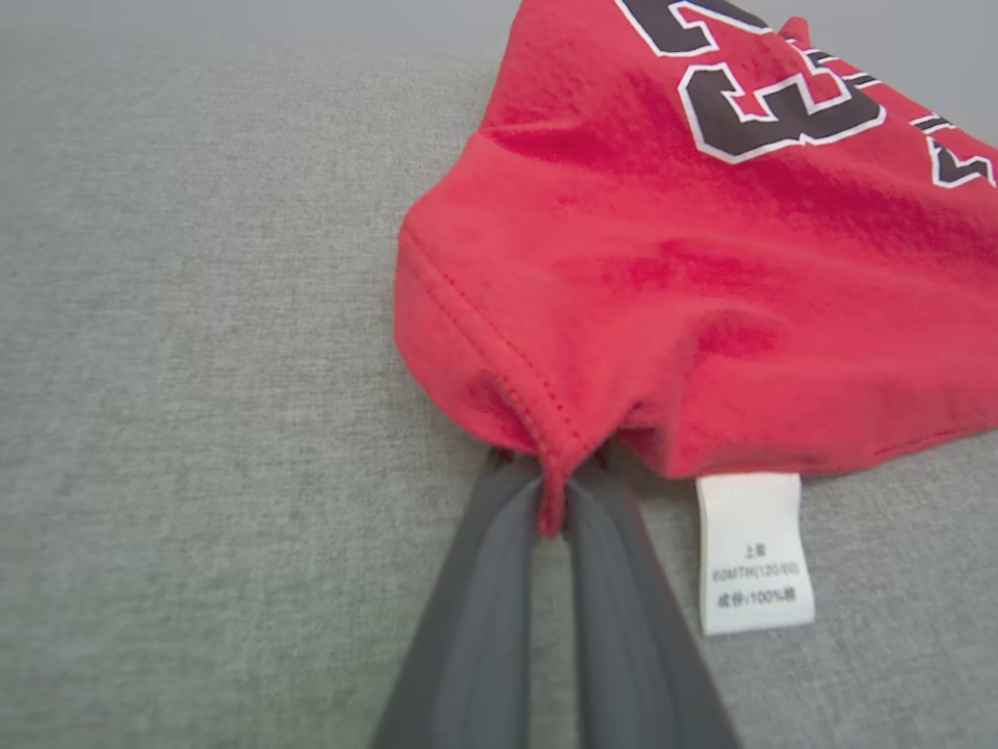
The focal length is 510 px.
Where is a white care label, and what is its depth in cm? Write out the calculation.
Pixel: (754, 550)
Endpoints: (743, 474), (759, 630)
Size in the image = sqrt((759 - 743)^2 + (630 - 474)^2) = 157 px
Actual size: about 3.2 cm
Depth = focal length * actual size / size in the image = 510 * 3.2 / 157 = 10.4 cm
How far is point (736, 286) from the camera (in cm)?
15.0
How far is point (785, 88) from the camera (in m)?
0.196
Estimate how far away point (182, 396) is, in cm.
11.4
